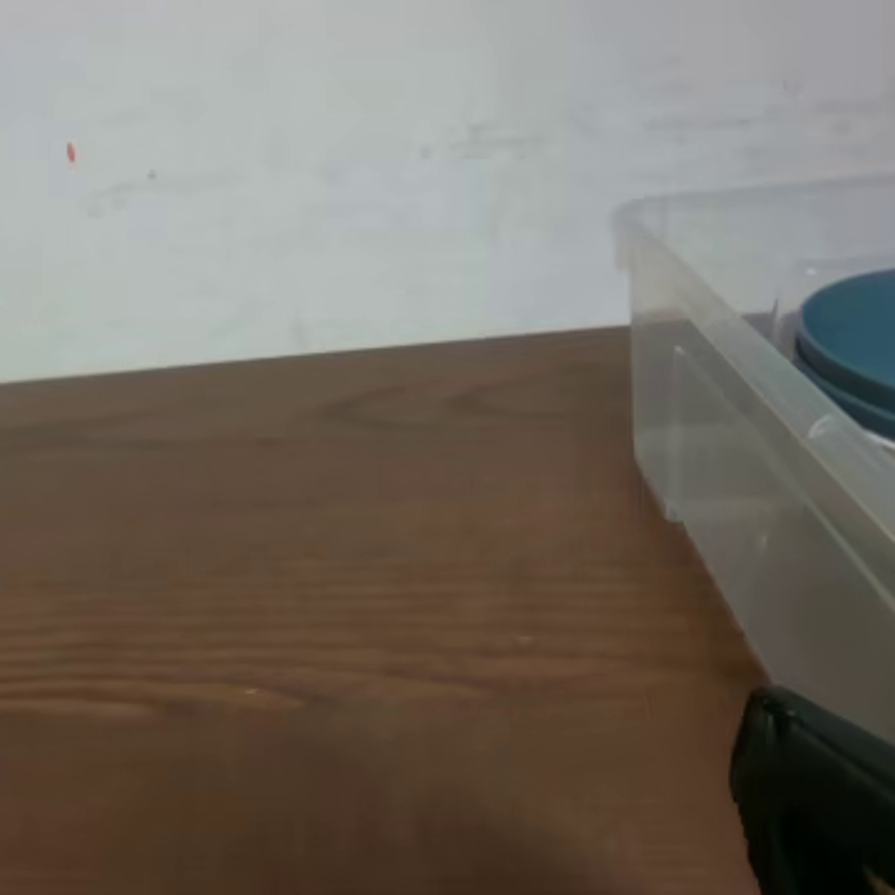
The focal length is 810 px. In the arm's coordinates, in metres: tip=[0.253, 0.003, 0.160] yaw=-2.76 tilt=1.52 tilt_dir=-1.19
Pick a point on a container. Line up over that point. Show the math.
Container: pixel (819, 533)
Going straight down, the gripper lands: below the picture
Gap right in the picture ≈ 0.138 m
Gap up in the picture ≈ 0.127 m
Picture right, in the arm's axes = (cos(yaw), sin(yaw)) = (cos(-2.76), sin(-2.76)) = (-0.928, -0.372)
Picture up, in the arm's axes = (-sin(yaw), cos(yaw)) = (0.372, -0.928)
Move = gap right · picture right + gap up · picture up = 0.138 · (-0.928, -0.372) + 0.127 · (0.372, -0.928) = (-0.081, -0.169) m
New position = tip + move = (0.253, 0.003) + (-0.081, -0.169) = (0.172, -0.166) m
Distance to move = √((-0.081)² + (-0.169)²) = 0.187 m
Already lined up (within 0.02 m)? 0.187 ≥ 0.02, so no
